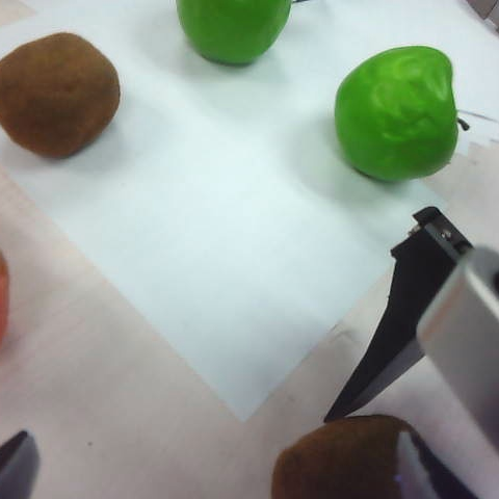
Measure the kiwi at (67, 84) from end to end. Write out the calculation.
True span ≈ 6.7 cm
Edges: (5, 129), (105, 57)
Span in the image = √((105 − 5)² + (129 − 57)²) = 123 px
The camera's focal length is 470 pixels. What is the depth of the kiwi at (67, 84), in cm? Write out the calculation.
Depth = focal length × true span / span in the image = 470 × 6.7 / 123 = 25.6 cm
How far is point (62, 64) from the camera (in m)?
0.249
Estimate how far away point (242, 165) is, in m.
0.308
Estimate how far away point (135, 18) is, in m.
0.354
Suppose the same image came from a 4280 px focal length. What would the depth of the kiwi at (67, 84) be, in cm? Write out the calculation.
Depth = focal length × true span / span in the image = 4280 × 6.7 / 123 = 233.1 cm
